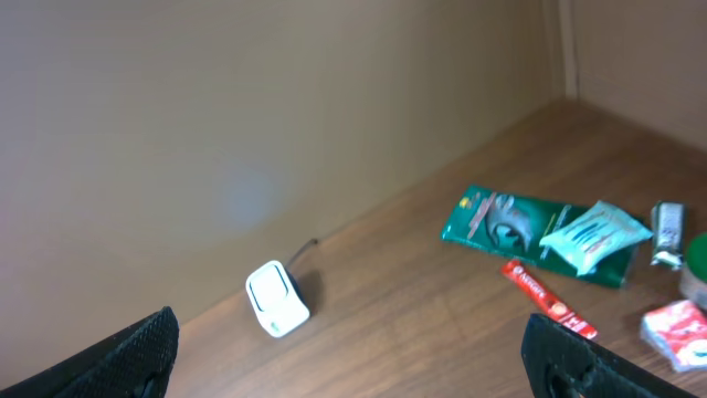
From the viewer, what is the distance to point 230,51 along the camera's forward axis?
23.15 inches

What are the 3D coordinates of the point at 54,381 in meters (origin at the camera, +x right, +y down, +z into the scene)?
(-0.049, 0.031, 0.059)

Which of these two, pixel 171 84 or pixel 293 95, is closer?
pixel 171 84

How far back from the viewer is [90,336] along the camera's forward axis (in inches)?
32.72

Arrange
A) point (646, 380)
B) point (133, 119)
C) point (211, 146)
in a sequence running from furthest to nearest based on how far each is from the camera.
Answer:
point (211, 146) → point (133, 119) → point (646, 380)

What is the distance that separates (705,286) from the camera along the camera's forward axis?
1.331 feet

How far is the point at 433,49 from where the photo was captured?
0.684 m

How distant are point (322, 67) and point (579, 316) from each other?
1.856 feet

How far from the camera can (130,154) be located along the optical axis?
63.2 cm

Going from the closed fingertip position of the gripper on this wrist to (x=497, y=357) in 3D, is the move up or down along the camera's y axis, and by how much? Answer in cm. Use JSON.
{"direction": "down", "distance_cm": 19.5}

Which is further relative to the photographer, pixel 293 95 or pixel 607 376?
pixel 293 95

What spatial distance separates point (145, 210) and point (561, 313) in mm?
742

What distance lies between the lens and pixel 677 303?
1.385 feet

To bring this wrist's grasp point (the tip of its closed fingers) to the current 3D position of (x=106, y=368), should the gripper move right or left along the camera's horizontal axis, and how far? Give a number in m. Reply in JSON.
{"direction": "left", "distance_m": 0.046}

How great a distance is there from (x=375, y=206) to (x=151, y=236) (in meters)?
0.487

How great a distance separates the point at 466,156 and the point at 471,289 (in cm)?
34.7

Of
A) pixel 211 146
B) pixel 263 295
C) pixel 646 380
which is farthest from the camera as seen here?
pixel 263 295

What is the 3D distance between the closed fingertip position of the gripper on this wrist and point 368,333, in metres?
0.581

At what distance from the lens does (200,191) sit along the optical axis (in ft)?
2.330

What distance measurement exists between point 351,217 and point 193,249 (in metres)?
0.360

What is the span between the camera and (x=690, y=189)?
550 mm

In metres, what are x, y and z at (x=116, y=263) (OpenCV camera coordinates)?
(-0.490, 0.138, 0.745)

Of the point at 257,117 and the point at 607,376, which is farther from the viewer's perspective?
the point at 257,117

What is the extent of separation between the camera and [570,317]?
49.7cm

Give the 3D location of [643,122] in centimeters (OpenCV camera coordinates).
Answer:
(55.0, -14.1, 66.5)

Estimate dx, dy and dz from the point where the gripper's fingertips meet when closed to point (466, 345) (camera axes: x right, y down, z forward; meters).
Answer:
(0.178, 0.190, 0.449)

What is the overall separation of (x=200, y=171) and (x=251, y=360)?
388mm
